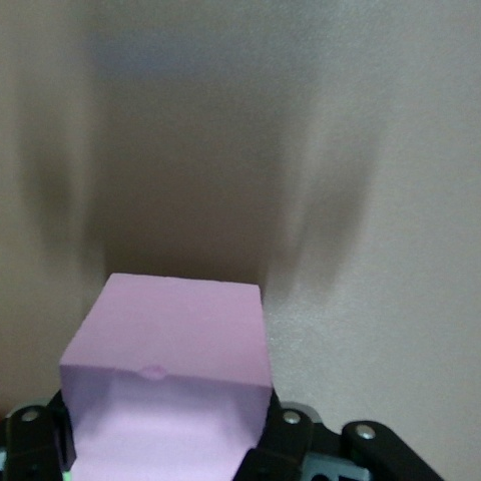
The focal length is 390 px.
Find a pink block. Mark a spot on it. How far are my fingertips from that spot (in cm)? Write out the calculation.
Where the fingertips would meet: pixel (173, 391), depth: about 16.4 cm
Pink block: pixel (166, 381), depth: about 11.0 cm
Ahead = object depth - fingertip depth = 11.0 - 16.4 = -5.4 cm
Right of the fingertips: about 0.2 cm
Down from the fingertips: about -2.3 cm
Straight-line distance = sqrt(ahead^2 + right^2 + down^2) = sqrt((-5.4)^2 + 0.2^2 + (-2.3)^2) = 5.9 cm
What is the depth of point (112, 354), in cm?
11.6
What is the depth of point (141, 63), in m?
0.152
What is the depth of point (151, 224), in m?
0.171
